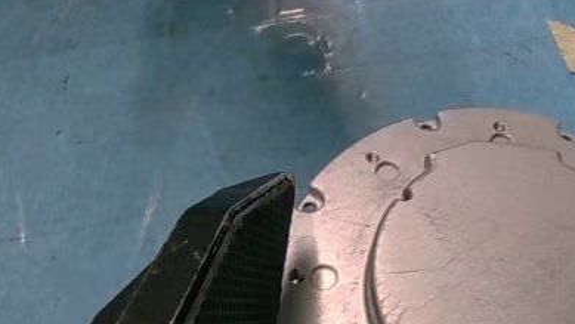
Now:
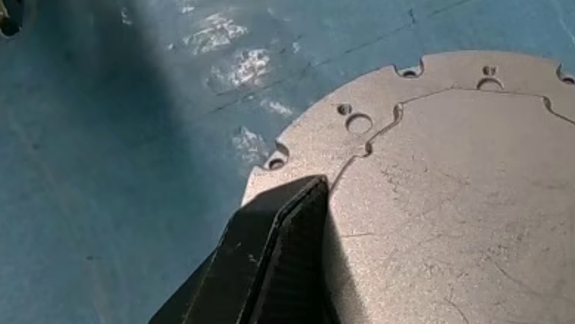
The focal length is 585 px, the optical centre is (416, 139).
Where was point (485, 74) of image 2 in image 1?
moved
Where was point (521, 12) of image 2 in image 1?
out of view
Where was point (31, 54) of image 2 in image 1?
[227, 65]
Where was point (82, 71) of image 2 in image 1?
[272, 95]
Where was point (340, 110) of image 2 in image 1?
moved
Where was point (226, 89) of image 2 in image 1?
hidden
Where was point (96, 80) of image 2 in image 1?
[285, 107]
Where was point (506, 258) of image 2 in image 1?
moved
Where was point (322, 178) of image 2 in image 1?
on the gripper
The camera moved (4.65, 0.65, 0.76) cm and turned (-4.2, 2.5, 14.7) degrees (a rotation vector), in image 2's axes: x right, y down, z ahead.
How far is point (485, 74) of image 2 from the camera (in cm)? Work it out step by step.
In image 1: it moved, so can't triangulate
Depth by eye ≈ 11.9 cm
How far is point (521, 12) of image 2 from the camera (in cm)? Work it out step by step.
In image 1: out of view, so can't triangulate
Depth by eye ≈ 17.8 cm
